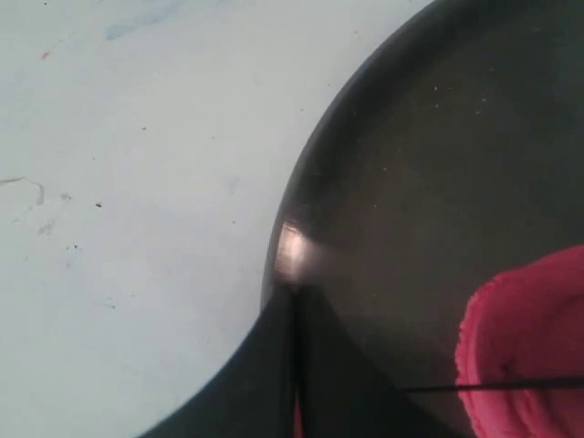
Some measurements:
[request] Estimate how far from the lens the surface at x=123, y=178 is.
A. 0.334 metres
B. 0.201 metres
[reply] B
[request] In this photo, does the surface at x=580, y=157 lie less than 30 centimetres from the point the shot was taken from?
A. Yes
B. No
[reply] A
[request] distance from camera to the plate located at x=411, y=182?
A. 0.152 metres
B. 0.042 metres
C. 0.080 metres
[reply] A
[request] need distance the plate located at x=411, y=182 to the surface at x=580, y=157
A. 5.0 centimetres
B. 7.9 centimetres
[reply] A
